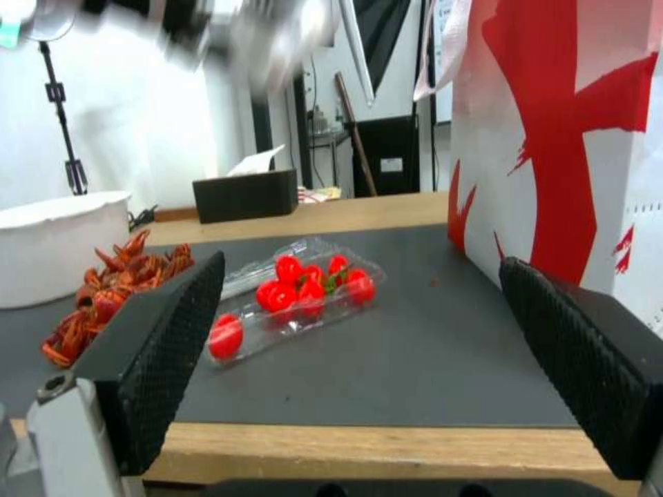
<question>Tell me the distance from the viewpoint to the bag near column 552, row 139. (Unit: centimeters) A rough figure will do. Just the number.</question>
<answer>24</answer>
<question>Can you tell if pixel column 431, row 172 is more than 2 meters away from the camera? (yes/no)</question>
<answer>Yes.</answer>
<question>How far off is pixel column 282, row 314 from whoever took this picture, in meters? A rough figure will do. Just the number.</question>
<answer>0.31</answer>
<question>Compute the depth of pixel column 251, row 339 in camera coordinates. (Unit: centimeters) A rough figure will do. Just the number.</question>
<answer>32</answer>
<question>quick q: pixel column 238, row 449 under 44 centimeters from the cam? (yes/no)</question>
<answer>Yes.</answer>
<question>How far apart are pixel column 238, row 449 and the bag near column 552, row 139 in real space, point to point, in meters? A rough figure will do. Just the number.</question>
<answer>0.27</answer>
